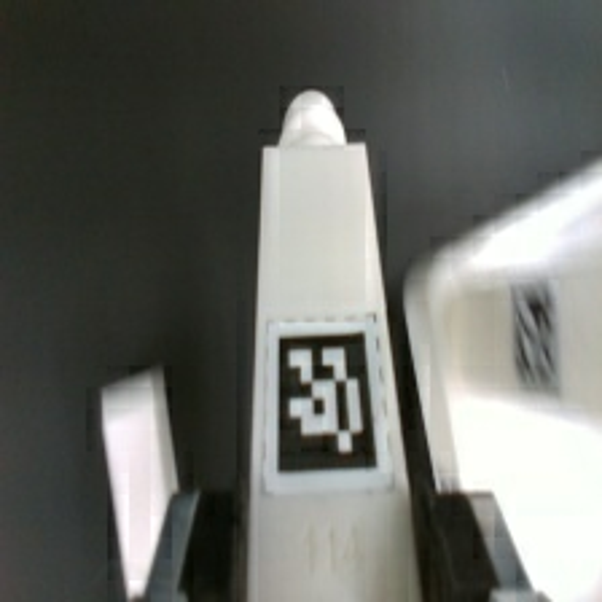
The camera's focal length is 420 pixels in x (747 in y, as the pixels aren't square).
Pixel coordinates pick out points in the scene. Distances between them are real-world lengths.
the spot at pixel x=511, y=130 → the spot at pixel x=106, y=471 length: 9.5 inches
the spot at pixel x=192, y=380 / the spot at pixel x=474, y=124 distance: 6.8 inches
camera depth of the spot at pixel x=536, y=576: 9.5 inches
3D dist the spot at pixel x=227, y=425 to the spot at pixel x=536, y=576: 7.1 inches
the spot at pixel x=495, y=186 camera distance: 9.5 inches
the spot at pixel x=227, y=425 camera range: 8.6 inches
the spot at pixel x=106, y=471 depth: 8.3 inches
